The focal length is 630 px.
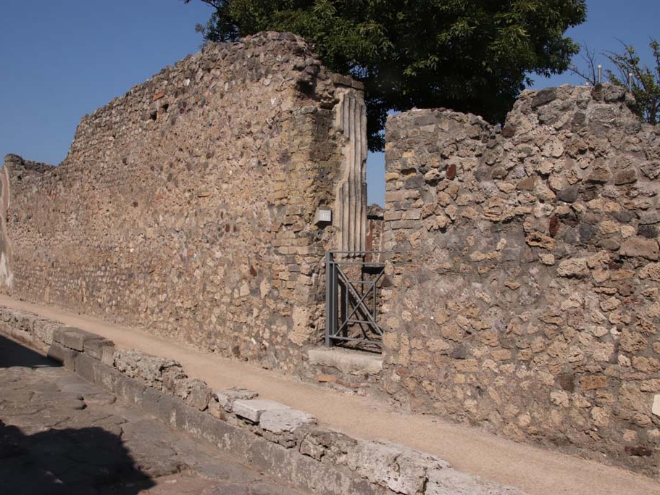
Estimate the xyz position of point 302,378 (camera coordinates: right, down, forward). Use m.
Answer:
(-0.28, 1.34, 6.51)

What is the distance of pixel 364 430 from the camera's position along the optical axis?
4748mm

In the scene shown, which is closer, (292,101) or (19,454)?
(19,454)

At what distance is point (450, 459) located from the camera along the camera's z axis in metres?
4.07

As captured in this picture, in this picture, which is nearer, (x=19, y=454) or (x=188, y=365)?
(x=19, y=454)

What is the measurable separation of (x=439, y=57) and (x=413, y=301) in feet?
27.6

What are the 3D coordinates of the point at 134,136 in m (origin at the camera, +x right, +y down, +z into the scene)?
(-3.12, -1.77, 10.14)

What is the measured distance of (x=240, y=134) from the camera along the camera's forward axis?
7624mm

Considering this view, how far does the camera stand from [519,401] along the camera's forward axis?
14.7 feet

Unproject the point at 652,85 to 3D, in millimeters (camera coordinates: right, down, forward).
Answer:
(7478, -3747, 14672)

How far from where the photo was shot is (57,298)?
13004 mm

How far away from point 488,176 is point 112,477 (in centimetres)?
348

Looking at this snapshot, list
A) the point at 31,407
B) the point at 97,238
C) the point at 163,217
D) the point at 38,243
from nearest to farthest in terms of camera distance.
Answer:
the point at 31,407, the point at 163,217, the point at 97,238, the point at 38,243

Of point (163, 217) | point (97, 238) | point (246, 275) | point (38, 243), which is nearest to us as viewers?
point (246, 275)

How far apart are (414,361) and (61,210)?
10.0 meters

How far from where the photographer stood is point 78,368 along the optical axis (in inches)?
300

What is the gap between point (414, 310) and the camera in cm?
528

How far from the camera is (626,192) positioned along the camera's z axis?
407cm

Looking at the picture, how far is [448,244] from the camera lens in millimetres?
5096

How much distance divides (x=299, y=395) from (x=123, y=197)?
19.2 feet

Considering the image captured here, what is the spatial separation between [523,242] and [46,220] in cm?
1179

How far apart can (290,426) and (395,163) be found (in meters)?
2.38

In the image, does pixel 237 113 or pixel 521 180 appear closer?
pixel 521 180
